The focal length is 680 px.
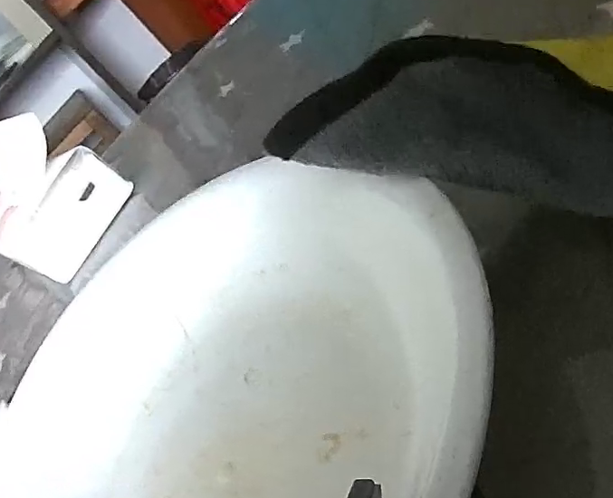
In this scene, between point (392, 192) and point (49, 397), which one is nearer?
point (392, 192)

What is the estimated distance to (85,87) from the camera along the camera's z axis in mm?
2183

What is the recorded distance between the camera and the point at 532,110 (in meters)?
0.166

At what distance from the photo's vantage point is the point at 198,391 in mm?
226

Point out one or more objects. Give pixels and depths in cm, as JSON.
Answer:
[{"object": "white bowl", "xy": [237, 378], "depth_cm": 21.8}]

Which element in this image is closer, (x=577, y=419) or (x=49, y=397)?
(x=577, y=419)

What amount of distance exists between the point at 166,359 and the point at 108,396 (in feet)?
0.090

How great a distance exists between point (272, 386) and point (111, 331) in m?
0.081

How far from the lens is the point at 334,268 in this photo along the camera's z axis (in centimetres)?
20.6

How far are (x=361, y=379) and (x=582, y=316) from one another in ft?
0.205

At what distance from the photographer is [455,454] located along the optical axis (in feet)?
0.399

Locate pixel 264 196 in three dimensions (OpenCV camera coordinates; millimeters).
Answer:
(-14, -18, 232)

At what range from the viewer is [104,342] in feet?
0.831

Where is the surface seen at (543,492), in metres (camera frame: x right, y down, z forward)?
(0.054, 0.056, 0.142)

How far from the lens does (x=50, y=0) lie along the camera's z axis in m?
1.946

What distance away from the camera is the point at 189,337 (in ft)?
0.785

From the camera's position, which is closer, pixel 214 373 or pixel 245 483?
pixel 245 483

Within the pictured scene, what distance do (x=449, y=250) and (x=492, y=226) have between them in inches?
2.22
